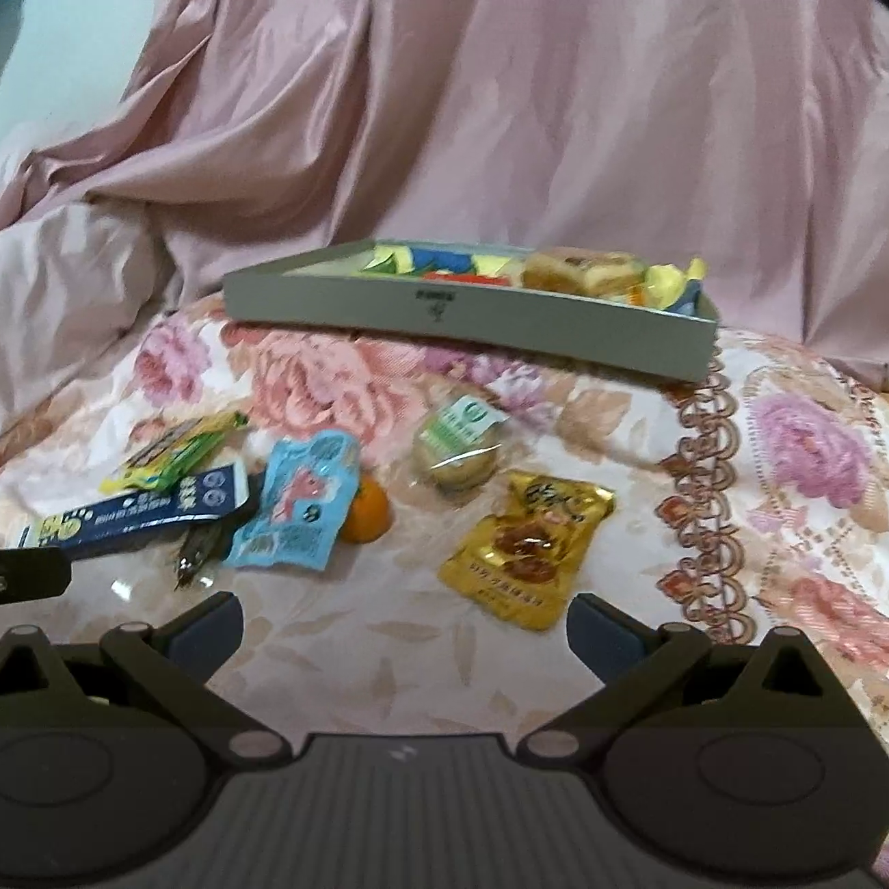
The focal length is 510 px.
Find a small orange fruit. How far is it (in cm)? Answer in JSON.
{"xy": [368, 517], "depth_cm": 26.0}
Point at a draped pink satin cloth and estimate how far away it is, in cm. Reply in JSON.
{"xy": [536, 124], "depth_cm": 46.4}
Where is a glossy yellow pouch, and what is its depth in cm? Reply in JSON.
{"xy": [526, 548], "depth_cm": 24.9}
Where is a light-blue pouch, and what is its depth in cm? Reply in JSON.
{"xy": [300, 510], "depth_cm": 24.5}
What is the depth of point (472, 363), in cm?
30.8
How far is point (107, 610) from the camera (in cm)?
22.2
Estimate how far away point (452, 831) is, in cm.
4.1
